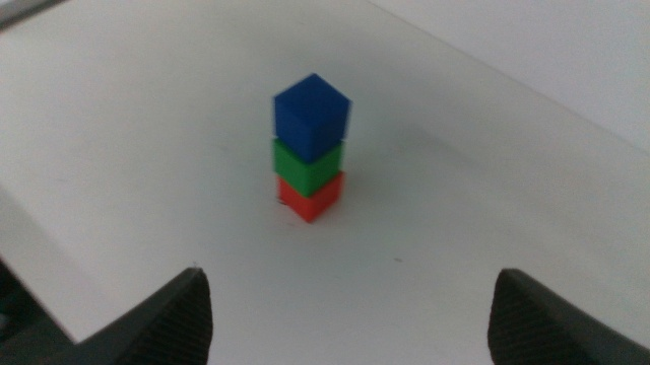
Query: Is the blue cube near (312, 106)'s width bigger than 0.03 meters? True or false?
Result: True
Query: What distance separates the green cube near (306, 176) from the blue cube near (312, 106)? Roughly is fine.
Result: They're about 0.07 meters apart.
